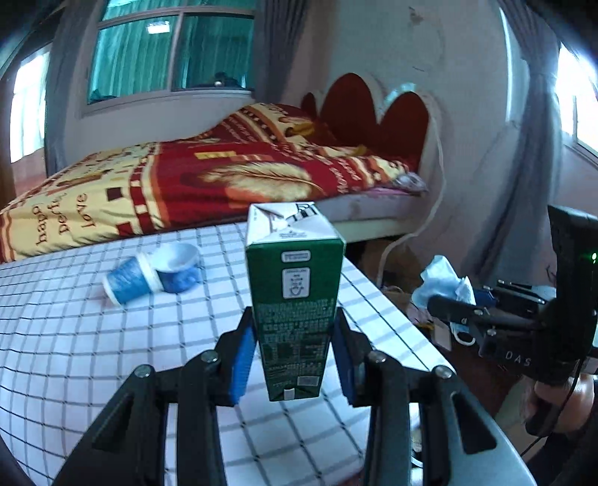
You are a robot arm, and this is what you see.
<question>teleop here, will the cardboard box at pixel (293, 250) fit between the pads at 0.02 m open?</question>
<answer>No.</answer>
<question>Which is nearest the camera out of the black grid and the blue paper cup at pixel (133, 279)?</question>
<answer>The black grid sits closer.</answer>
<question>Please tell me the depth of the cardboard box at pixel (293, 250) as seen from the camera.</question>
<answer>0.08 m or so.</answer>
